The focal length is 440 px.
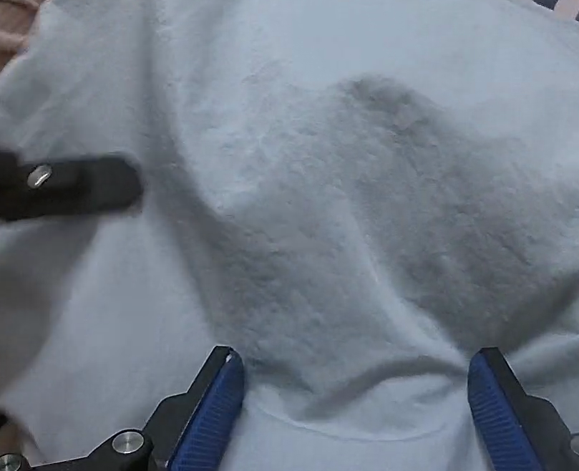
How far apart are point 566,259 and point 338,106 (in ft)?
0.247

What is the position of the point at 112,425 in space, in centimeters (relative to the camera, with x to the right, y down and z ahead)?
(-5.2, 5.3, 11.0)

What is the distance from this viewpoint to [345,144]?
0.117 m

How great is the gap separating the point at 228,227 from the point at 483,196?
0.069 m

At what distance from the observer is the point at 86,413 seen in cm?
11.2

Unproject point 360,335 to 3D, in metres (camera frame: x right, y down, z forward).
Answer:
(0.018, 0.025, 0.110)

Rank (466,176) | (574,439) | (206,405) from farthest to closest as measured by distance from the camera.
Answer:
(466,176) → (206,405) → (574,439)

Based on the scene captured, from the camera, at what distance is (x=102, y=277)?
0.125m

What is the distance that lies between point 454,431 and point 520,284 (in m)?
0.043

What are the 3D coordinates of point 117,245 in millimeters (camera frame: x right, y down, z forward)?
(-53, 3, 128)

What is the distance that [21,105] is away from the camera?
5.05 inches

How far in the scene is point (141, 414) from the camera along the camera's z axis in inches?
4.34

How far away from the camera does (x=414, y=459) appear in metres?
0.096

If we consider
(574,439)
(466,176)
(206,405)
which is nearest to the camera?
(574,439)

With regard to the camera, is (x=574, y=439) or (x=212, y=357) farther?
(x=212, y=357)

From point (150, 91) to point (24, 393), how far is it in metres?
0.106

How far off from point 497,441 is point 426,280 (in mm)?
47

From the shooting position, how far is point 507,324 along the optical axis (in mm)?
108

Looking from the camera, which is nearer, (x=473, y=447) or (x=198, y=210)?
(x=473, y=447)

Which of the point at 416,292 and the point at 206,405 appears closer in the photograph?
the point at 206,405

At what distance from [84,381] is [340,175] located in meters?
0.094

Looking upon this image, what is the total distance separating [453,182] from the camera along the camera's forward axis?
4.42 inches

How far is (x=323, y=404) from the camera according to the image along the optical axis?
0.108m
